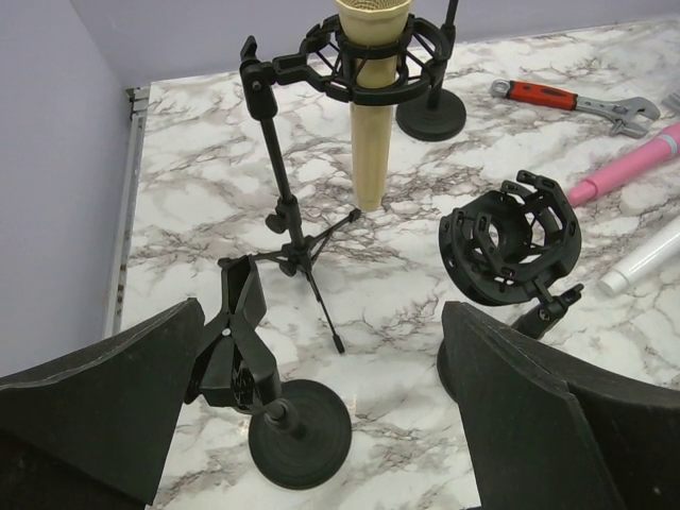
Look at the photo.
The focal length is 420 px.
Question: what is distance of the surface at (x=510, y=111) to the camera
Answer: About 665 mm.

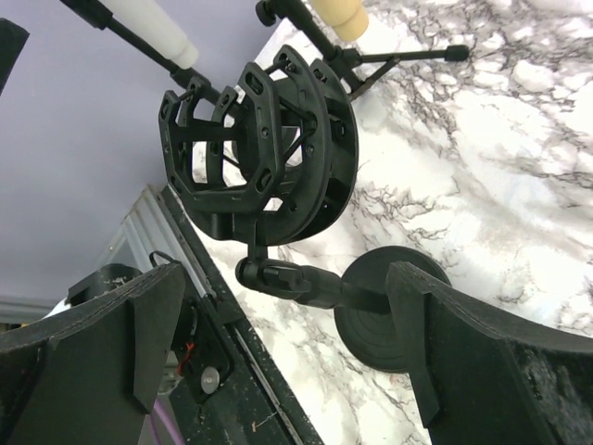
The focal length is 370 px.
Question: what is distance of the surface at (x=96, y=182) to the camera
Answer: About 600 mm.

